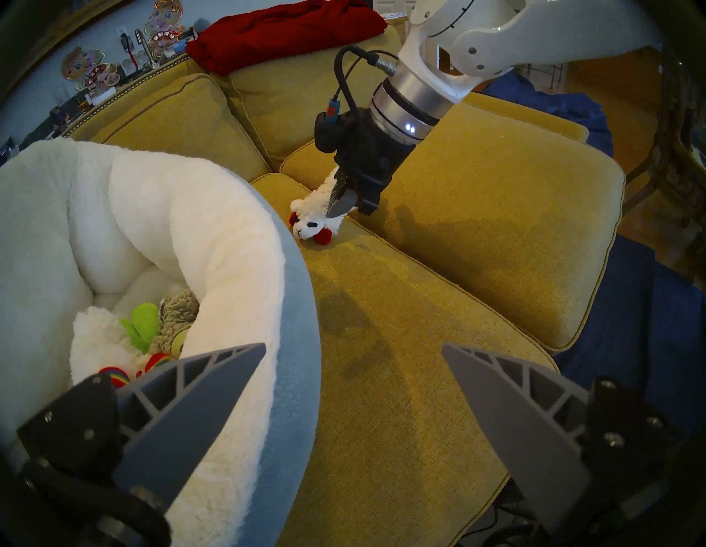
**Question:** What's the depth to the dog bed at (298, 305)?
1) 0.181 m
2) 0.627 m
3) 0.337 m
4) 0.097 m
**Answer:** 1) 0.181 m

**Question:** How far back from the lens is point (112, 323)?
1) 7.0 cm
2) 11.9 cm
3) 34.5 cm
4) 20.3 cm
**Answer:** 4) 20.3 cm

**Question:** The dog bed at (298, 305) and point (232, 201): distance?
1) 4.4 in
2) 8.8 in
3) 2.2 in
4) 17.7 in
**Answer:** 1) 4.4 in

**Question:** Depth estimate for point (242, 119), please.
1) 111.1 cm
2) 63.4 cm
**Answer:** 2) 63.4 cm

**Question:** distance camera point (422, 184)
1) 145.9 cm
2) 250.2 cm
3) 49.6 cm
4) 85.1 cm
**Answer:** 3) 49.6 cm

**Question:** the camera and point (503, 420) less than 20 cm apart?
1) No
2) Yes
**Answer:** 2) Yes

